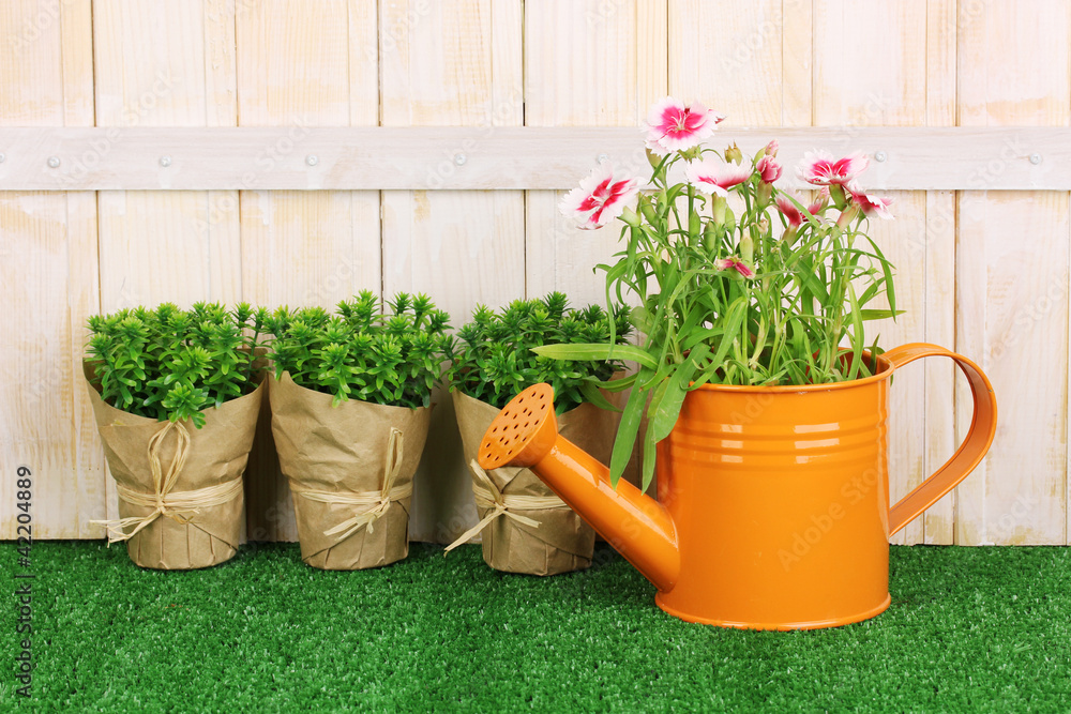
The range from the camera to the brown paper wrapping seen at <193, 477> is thirty inches.
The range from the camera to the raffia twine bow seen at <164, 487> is thirty inches.
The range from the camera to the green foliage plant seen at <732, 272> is twenty-six inches.
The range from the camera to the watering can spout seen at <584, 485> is twenty-seven inches.
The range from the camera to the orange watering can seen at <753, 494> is twenty-six inches.
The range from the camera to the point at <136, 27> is thirty-two inches.
